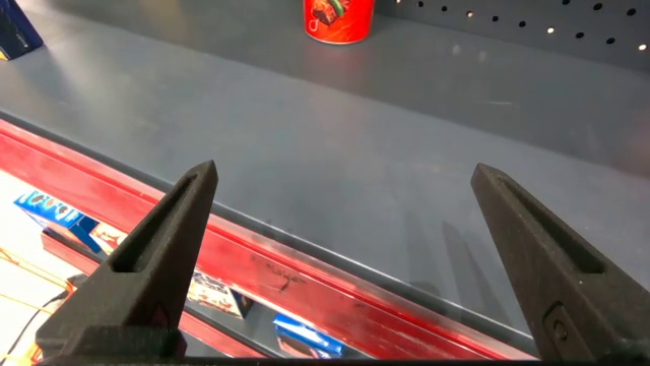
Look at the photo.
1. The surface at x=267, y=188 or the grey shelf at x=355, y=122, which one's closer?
surface at x=267, y=188
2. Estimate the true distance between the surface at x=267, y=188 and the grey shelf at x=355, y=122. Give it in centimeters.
9.3
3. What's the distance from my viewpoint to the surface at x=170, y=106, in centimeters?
27.9
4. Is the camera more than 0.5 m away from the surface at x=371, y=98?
No.
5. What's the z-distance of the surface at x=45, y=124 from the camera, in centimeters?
26.3
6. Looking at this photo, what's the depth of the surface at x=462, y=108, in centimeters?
28.2
